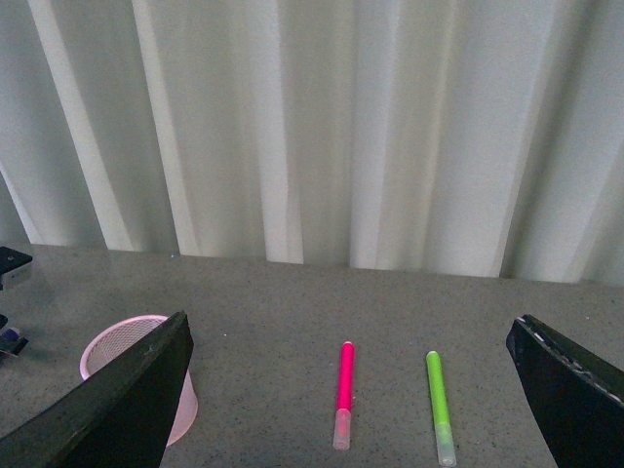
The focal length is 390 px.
less depth (the green marker at column 439, row 402 vs the spot at column 459, row 178) ... the green marker at column 439, row 402
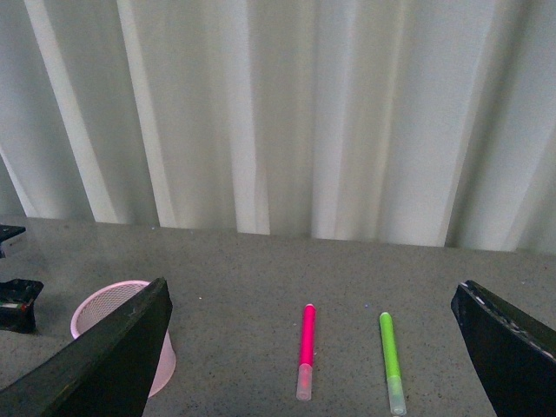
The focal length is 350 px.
less depth (the pale curtain at column 278, row 114 vs the green marker at column 391, row 360) ... the green marker
